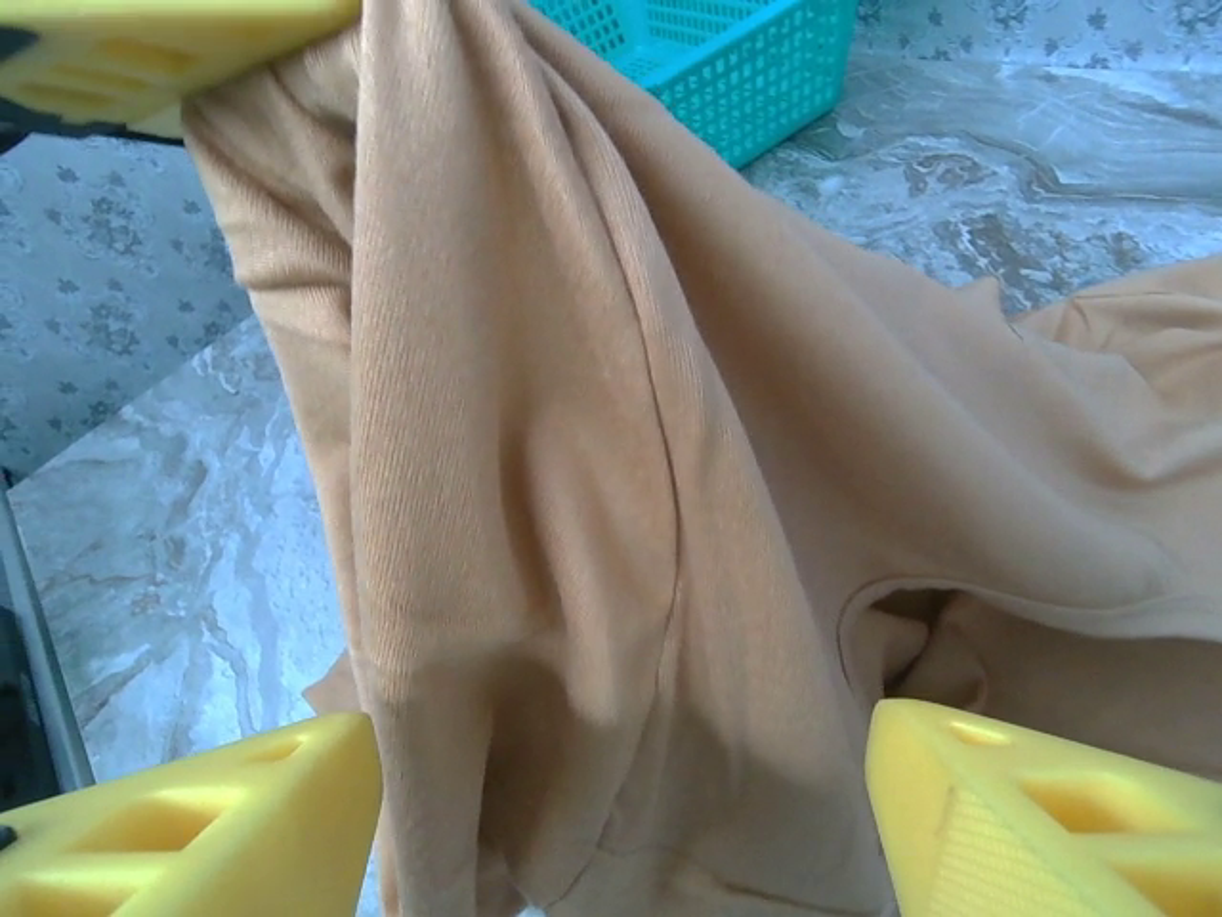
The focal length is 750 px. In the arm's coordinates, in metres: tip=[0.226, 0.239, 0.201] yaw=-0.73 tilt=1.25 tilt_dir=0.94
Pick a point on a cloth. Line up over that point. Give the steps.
Cloth: pixel (592, 421)
Where the gripper would land: below the picture
Offset right in the picture ~ 0.006 m
Offset up in the picture ~ 0.029 m
Picture right, in the arm's axes = (cos(yaw), sin(yaw)) = (cos(-0.73), sin(-0.73)) = (0.745, -0.667)
Picture up, in the arm's axes = (-sin(yaw), cos(yaw)) = (0.667, 0.745)
Move = offset right * picture right + offset up * picture up = 0.006 * (0.745, -0.667) + 0.029 * (0.667, 0.745) = (0.024, 0.018) m
Goal = tip + move = (0.226, 0.239) + (0.024, 0.018) = (0.250, 0.257) m
Distance to move = sqrt(0.024**2 + 0.018**2) = 0.030 m
Lined up before moving (within 0.02 m)? 0.030 >= 0.02, so no
